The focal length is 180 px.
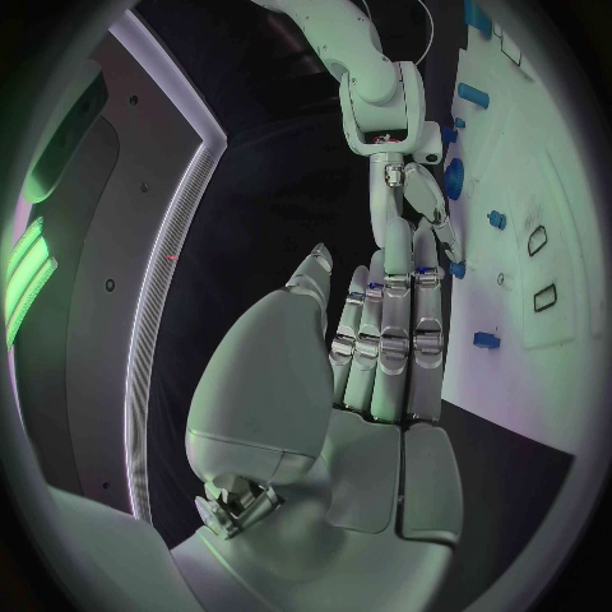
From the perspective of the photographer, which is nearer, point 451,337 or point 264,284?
point 451,337

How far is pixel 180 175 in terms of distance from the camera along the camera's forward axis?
1.017 metres

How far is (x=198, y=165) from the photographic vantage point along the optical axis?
1113 mm

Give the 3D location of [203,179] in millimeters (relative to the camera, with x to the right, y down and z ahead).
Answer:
(-906, -864, 1167)

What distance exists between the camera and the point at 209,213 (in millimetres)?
1055

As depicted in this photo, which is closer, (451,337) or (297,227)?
(451,337)

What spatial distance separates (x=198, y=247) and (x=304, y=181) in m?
0.783

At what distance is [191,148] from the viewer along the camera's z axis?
104.4 cm

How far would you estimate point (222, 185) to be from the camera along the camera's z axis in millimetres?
1080

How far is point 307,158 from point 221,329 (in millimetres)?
843

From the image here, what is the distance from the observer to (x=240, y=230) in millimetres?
882

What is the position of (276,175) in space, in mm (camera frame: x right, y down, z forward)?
(-191, -593, 872)

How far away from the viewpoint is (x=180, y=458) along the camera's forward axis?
714mm

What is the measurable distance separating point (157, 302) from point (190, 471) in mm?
940

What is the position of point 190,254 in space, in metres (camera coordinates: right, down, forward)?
(-0.837, -0.289, 1.034)

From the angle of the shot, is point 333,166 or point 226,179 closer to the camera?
point 333,166

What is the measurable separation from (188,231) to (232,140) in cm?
78.7

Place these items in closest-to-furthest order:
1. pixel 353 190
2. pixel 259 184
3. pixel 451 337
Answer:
1. pixel 451 337
2. pixel 353 190
3. pixel 259 184

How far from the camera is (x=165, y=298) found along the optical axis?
1025mm

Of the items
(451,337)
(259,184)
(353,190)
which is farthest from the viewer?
(259,184)

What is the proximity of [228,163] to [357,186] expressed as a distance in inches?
42.67

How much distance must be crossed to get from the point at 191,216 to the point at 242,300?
0.919 metres

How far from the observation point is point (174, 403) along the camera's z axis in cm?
81.5
